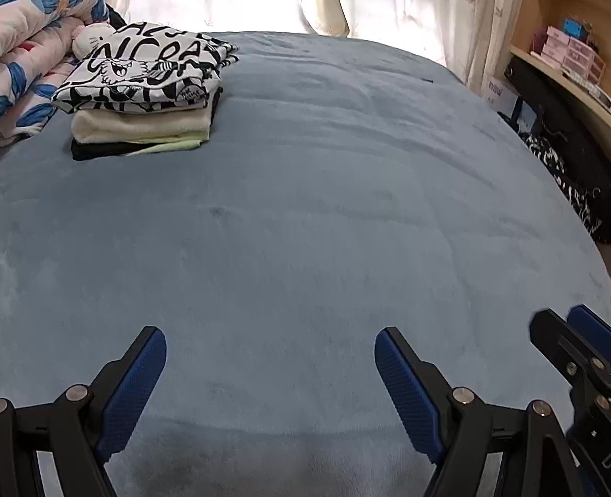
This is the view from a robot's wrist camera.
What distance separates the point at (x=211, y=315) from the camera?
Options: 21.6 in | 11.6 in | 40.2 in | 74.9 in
11.6 in
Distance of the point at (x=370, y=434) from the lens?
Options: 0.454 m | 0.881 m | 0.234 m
0.234 m
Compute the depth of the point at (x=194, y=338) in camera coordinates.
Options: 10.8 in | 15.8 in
10.8 in
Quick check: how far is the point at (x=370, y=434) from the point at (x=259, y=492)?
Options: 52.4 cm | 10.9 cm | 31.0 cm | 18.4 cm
10.9 cm
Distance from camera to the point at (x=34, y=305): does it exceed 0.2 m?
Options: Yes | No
Yes
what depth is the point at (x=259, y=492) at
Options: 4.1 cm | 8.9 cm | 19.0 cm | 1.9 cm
19.0 cm
